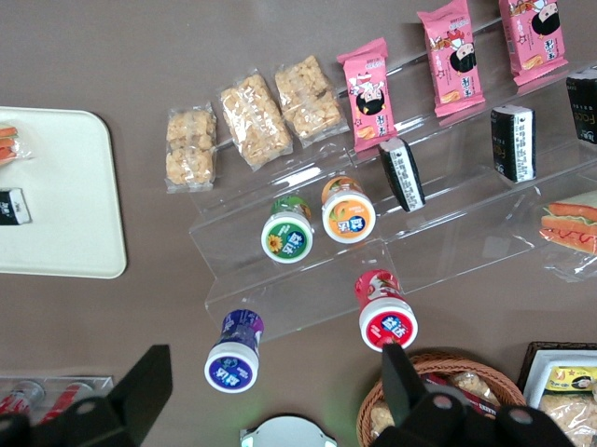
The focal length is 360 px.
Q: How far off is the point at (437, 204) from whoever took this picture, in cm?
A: 49.7 centimetres
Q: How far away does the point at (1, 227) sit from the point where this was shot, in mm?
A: 572 millimetres
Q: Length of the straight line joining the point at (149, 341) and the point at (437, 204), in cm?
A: 54.0 centimetres
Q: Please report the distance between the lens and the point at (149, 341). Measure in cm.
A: 64.3 centimetres
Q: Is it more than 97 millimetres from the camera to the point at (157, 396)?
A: yep
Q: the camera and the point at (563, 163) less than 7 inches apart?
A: nope
